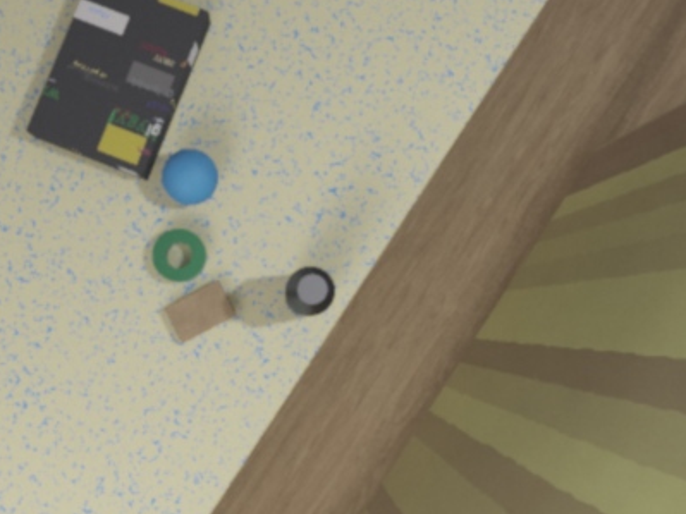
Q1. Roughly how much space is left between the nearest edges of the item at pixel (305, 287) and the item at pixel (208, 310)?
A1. Approx. 2.4 inches

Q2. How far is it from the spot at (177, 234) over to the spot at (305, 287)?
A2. Approx. 8.0 inches

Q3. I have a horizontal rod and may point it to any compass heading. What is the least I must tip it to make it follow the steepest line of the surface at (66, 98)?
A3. Approx. 0 degrees

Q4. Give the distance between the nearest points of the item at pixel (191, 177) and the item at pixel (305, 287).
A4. Approx. 5.3 inches

